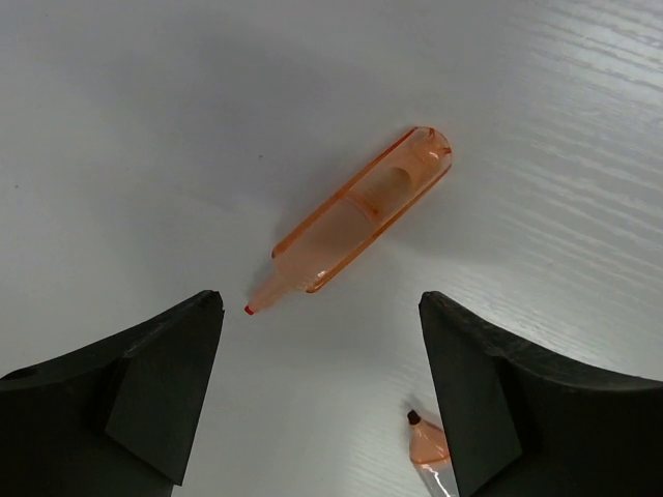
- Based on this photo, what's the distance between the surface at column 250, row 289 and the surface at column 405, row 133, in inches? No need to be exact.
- 4 inches.
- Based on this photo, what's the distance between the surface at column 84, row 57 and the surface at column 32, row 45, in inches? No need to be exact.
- 1 inch.
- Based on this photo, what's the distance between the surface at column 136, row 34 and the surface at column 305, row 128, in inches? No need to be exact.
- 3 inches.
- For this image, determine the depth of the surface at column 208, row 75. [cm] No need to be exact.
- 16 centimeters.
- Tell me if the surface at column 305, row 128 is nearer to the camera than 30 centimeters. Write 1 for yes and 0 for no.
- 1
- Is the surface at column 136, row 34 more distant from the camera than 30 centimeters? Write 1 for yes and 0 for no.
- 0
